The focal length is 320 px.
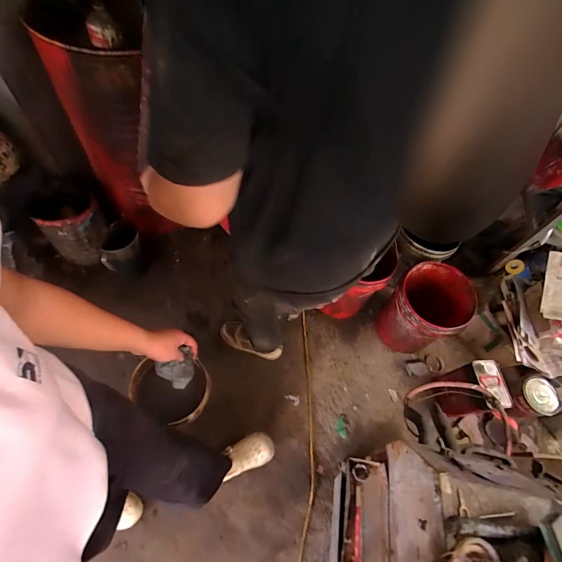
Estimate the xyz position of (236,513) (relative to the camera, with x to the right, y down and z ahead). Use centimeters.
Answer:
(-15.8, 83.0, 114.7)

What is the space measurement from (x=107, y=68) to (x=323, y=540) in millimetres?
1729

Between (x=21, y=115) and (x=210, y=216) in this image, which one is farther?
(x=21, y=115)

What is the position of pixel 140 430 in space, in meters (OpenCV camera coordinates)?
(-0.294, 0.313, 0.672)

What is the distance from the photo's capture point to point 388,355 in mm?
1438

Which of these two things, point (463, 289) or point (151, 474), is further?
point (463, 289)

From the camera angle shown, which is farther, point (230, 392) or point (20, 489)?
point (230, 392)

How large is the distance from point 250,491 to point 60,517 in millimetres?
1064

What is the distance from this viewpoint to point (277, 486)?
1196 mm

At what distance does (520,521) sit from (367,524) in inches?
14.97

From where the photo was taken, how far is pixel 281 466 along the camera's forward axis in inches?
48.29

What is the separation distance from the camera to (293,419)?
1301 millimetres

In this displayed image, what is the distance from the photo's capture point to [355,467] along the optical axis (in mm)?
885

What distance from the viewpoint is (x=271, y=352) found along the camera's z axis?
1365 millimetres

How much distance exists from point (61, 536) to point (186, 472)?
0.61m

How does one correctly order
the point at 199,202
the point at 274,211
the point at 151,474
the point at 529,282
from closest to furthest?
the point at 199,202
the point at 274,211
the point at 151,474
the point at 529,282

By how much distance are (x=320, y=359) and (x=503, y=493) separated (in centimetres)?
85.6

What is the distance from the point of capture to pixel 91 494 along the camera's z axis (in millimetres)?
348

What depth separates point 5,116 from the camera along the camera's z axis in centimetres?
123.1

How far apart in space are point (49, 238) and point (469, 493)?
168.8 centimetres

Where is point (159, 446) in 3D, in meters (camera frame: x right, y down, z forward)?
(-0.270, 0.368, 0.714)

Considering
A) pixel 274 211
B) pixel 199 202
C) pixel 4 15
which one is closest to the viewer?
pixel 199 202

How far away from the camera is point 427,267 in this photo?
4.342ft
